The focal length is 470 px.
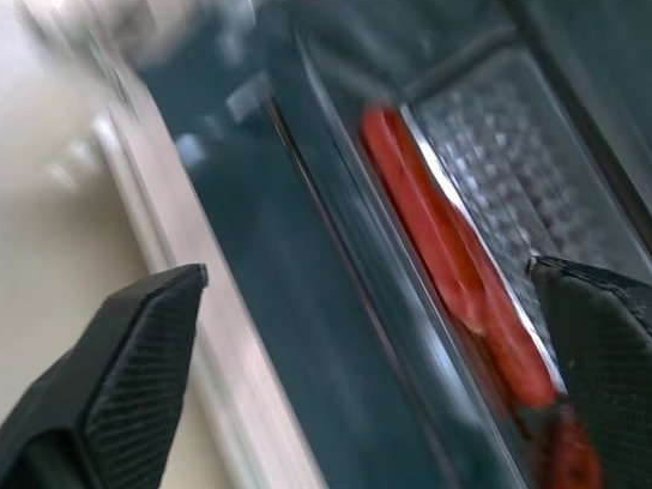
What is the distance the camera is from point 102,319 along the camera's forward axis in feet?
0.231

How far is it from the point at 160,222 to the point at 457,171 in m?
0.171

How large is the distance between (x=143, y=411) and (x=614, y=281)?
7.7cm

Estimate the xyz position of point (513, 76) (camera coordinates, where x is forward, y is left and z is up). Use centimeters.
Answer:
(25.3, -10.2, 9.2)

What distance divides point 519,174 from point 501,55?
0.065 metres

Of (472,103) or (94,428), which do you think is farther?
(472,103)

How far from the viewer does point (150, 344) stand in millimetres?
72

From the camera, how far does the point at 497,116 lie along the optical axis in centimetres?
26.0

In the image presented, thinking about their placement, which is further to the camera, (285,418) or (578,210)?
(578,210)

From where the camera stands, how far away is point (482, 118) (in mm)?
263

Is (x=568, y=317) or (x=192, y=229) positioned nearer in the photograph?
(x=568, y=317)

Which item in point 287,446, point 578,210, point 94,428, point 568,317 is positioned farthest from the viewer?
point 578,210

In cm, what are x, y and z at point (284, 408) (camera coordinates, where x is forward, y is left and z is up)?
(15.5, 1.3, -5.3)

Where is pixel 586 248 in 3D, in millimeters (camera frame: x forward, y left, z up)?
(246, -138, -2)

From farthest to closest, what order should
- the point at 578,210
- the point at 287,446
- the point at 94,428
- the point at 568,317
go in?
the point at 578,210
the point at 287,446
the point at 568,317
the point at 94,428

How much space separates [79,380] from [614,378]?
7.7cm

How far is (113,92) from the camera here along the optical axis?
158 millimetres

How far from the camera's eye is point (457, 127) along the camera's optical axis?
0.876ft

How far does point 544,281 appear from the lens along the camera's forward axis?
3.64 inches

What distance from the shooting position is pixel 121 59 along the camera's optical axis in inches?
6.25

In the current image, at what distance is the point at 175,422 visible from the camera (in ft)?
0.276

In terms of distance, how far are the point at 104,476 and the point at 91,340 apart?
0.058 ft
